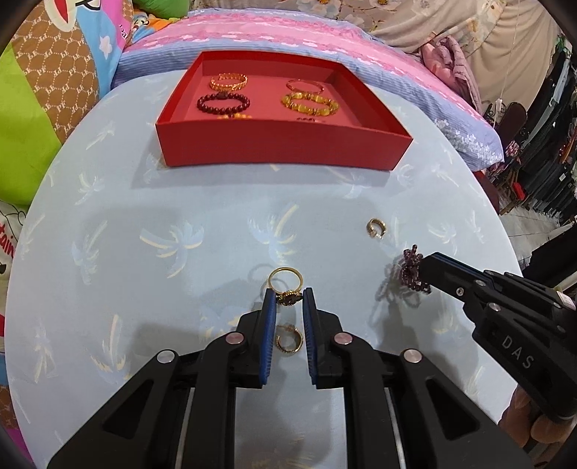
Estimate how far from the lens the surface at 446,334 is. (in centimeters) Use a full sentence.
Measured from the camera, the surface at 446,334 is 15 cm away.
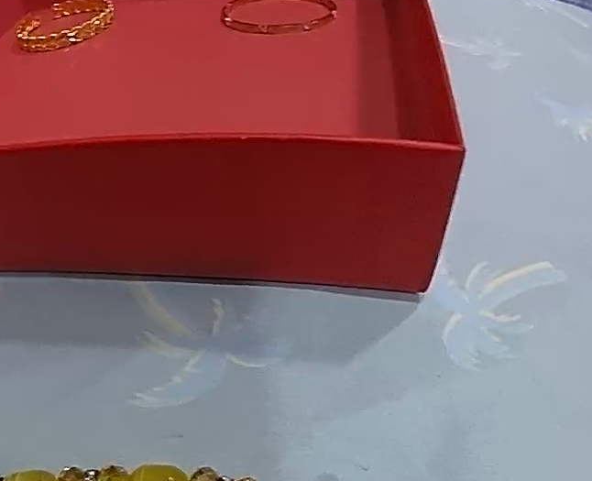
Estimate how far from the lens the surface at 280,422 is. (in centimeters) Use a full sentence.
Measured from the camera, the surface at 280,422 is 13 cm away.
